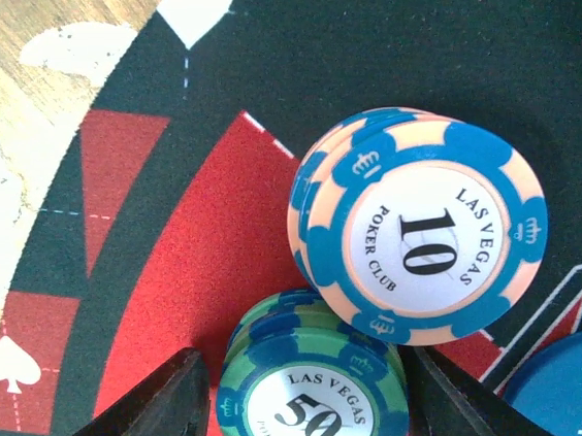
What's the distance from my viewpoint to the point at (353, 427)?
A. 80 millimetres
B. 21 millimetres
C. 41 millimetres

A.

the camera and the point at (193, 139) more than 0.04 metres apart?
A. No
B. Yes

B.

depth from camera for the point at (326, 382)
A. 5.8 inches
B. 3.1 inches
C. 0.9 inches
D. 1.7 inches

B.

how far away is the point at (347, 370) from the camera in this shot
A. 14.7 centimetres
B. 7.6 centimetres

B.

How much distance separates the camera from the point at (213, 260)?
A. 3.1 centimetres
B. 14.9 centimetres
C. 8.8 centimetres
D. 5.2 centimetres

C.

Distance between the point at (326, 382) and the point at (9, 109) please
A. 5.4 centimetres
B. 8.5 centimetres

B.

